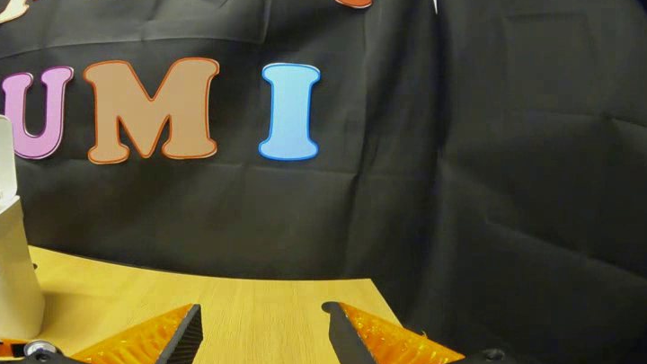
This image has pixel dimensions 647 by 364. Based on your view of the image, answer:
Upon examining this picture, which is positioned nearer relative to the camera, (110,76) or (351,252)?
(110,76)

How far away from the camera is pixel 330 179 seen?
810mm

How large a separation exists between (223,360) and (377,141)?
0.723 m

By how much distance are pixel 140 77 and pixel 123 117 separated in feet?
0.426

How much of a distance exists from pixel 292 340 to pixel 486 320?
24.39 inches

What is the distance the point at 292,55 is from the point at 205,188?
473mm

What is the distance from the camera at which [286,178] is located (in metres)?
0.779

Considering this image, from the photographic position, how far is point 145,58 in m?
0.625

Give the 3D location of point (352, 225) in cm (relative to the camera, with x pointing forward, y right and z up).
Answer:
(84.9, 8.7, -13.8)

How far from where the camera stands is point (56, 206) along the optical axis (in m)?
0.596

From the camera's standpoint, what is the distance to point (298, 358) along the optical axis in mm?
430

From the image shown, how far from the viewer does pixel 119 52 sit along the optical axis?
60.0 centimetres

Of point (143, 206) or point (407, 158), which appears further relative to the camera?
point (407, 158)

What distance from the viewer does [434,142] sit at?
89.3 cm

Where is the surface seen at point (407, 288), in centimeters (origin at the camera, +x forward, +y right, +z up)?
(94.4, 30.7, -40.2)

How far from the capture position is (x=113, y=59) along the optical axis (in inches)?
23.52

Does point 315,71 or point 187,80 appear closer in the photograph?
point 187,80

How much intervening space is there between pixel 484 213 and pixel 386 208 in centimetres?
30.4

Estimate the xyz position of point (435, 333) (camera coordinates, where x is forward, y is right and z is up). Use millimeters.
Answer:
(844, 416, -566)

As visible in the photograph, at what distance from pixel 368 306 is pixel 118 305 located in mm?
579

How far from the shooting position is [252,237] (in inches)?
30.61
